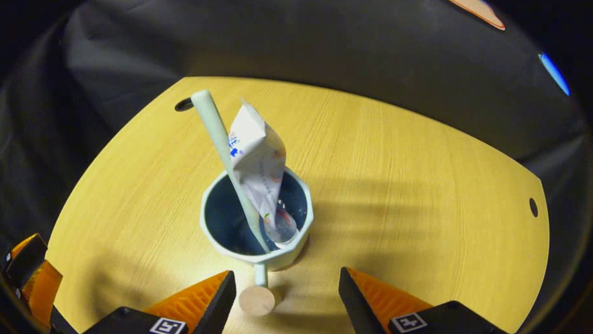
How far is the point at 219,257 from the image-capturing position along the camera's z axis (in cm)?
20.7

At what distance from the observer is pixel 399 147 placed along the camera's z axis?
31.8 centimetres

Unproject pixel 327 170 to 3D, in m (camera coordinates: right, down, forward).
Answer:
(0.043, 0.005, 0.279)

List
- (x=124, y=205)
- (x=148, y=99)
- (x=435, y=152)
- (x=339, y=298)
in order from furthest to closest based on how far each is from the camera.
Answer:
(x=148, y=99) → (x=435, y=152) → (x=124, y=205) → (x=339, y=298)

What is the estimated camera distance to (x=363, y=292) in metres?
0.099

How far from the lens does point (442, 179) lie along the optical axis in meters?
0.287

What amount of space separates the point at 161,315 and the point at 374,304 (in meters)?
0.117

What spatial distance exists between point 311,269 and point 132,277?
257 mm

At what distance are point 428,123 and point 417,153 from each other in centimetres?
11.8

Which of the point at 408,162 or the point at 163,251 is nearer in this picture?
the point at 163,251

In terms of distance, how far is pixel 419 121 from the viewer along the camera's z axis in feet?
1.202

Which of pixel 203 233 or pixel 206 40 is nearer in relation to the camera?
pixel 203 233

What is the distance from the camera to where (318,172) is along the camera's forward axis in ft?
0.908

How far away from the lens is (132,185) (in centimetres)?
27.5

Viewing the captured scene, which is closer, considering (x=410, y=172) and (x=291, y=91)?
(x=410, y=172)

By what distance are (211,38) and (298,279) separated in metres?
0.571

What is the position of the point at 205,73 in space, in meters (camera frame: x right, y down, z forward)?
(-0.237, -0.295, 0.462)

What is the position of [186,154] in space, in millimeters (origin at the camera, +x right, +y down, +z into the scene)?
(-173, -26, 294)

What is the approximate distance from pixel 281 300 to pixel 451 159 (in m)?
0.390

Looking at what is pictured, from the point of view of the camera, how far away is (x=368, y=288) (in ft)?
0.337

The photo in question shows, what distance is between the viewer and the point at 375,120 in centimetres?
35.1

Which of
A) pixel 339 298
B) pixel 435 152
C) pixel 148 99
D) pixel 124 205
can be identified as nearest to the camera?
pixel 339 298

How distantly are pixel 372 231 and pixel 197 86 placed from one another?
507mm
